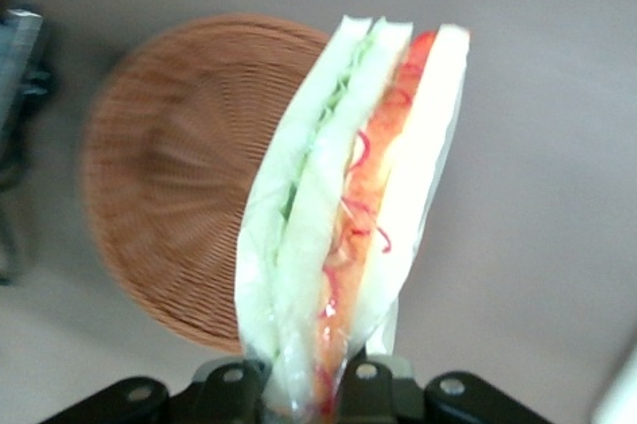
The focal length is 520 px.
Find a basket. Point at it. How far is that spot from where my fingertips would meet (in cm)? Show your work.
Where the fingertips would meet: at (335, 327), depth ~ 16.3 cm
Basket: at (181, 181), depth ~ 48.8 cm
Forward = object depth - fingertip depth = 48.8 - 16.3 = 32.5 cm
Right of the fingertips ~ -16.8 cm
Down from the fingertips ~ -3.3 cm
Straight-line distance = sqrt(forward**2 + right**2 + down**2) = sqrt(32.5**2 + (-16.8)**2 + (-3.3)**2) = 36.7 cm
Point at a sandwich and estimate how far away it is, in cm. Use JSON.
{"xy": [344, 220], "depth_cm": 14.0}
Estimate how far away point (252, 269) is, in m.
0.138
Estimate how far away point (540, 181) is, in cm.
47.2
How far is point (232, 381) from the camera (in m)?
0.113
